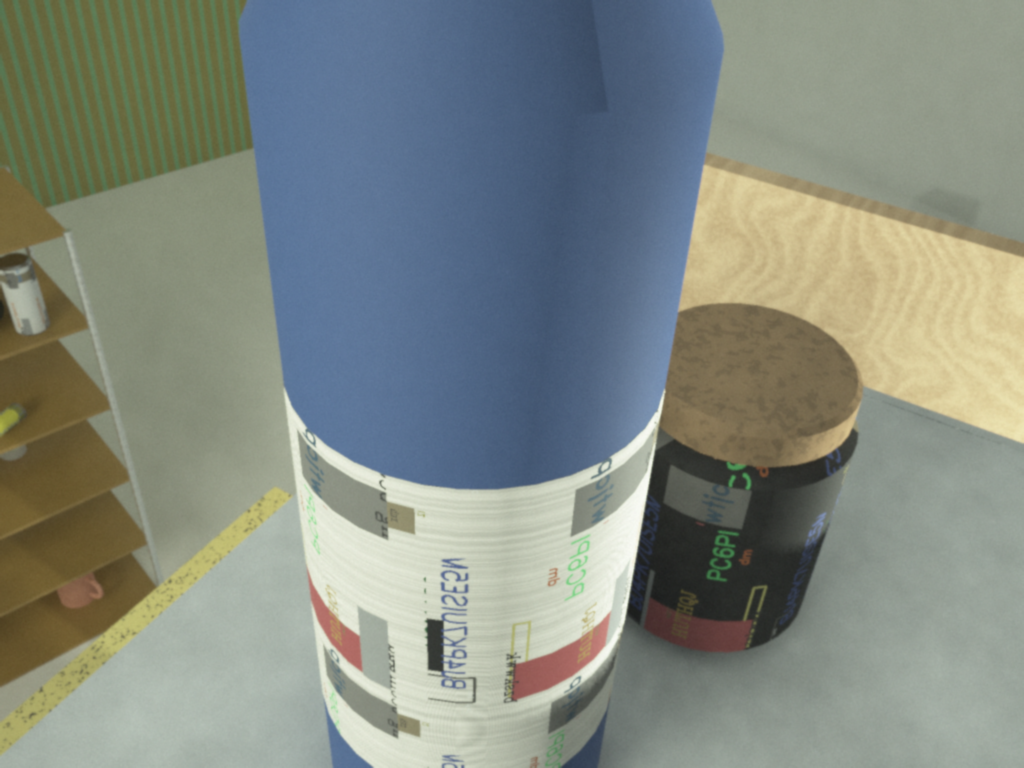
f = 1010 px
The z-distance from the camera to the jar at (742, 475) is 30 cm.
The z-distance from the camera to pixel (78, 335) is 290 cm.
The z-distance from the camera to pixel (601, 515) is 22 cm.
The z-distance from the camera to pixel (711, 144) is 408 cm.
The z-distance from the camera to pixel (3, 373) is 189 cm.
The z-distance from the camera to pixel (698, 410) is 30 cm.
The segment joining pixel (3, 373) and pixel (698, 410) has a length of 188 cm.
